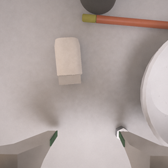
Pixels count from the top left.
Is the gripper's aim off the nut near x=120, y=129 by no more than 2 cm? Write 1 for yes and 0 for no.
0
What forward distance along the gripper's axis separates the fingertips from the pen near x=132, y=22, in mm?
6 mm in the pointing direction.
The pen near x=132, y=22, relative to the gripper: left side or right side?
Right, no doubt.
